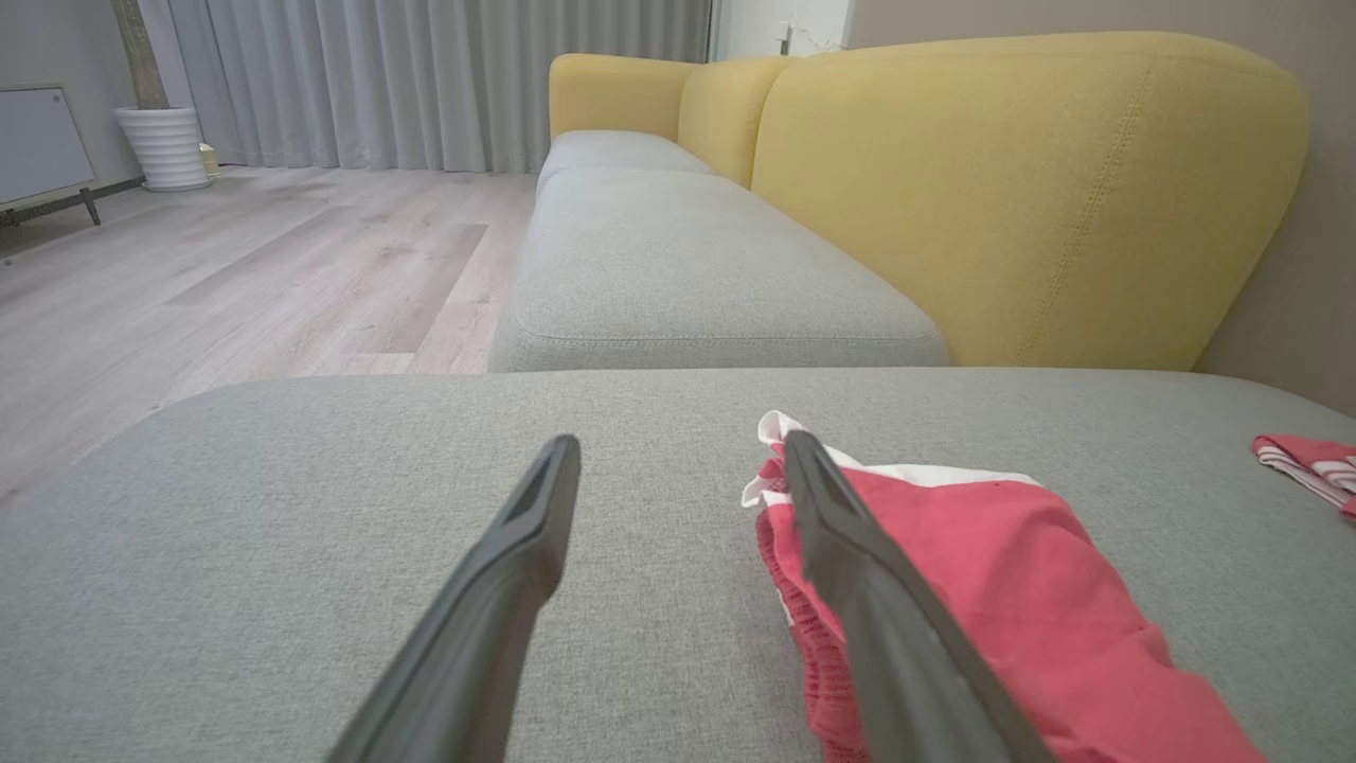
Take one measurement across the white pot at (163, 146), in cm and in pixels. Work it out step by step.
Physical size: about 27.3 cm
Opposite edges: (136, 152), (198, 140)
Size in the image = sqrt((198 - 136)^2 + (152 - 140)^2) = 63 px
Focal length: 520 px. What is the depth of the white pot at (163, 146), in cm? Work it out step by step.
Depth = focal length * physical size / size in the image = 520 * 27.3 / 63 = 225.3 cm
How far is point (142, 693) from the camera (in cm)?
17.4
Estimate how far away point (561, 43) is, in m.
3.072
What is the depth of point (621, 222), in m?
0.847
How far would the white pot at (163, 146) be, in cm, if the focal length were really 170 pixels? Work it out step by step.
Depth = focal length * physical size / size in the image = 170 * 27.3 / 63 = 73.7 cm
